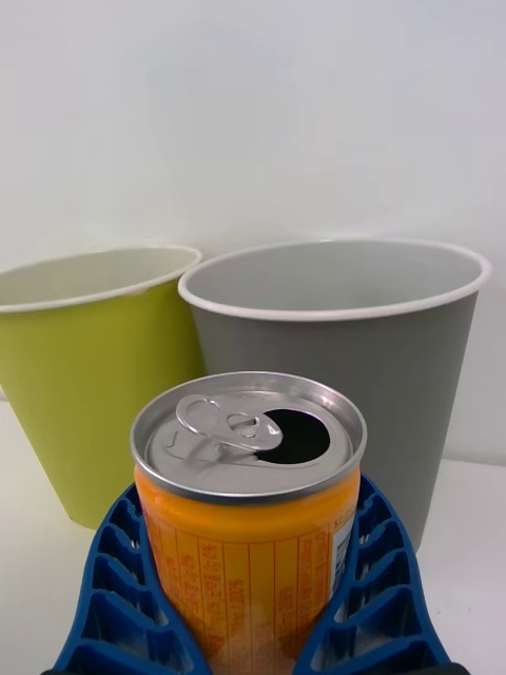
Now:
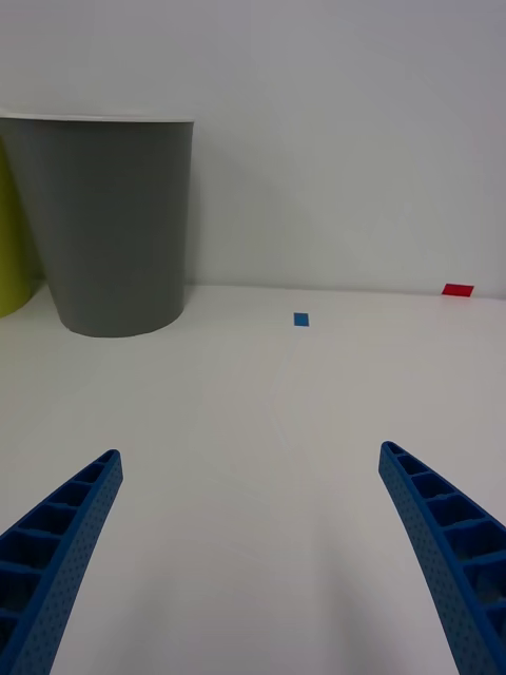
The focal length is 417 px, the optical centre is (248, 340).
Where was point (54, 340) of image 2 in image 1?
hidden
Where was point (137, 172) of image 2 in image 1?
[409, 372]
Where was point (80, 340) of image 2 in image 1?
hidden
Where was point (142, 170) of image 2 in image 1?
[418, 368]
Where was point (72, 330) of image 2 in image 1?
hidden
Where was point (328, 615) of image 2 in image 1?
out of view
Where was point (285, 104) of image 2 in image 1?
out of view
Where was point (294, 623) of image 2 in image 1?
out of view
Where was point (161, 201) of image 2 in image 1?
[435, 402]
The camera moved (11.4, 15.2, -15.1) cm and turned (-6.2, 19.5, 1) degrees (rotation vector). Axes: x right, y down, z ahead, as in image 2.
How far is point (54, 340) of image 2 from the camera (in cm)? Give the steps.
Match in image 1: hidden, so can't triangulate
Depth by eye ≈ 48.1 cm
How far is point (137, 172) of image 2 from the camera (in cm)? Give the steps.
Match in image 1: (409, 372)
Lens distortion: small
Corrected for the turn = (409, 372) rotated by (6.2, -19.5, -1) degrees = (260, 324)
Disparity in y = 324 − 172 = 152 px
Pixels from centre = 324 − 340 = -16 px
Depth = (focal length × move down − pixels from centre × move ahead) ÷ disparity = (417 × 15.2 − (-16) × (-15.1)) ÷ 152 = (6338.4 − 241.6) ÷ 152 = 6096.8 ÷ 152 = 40.1 cm
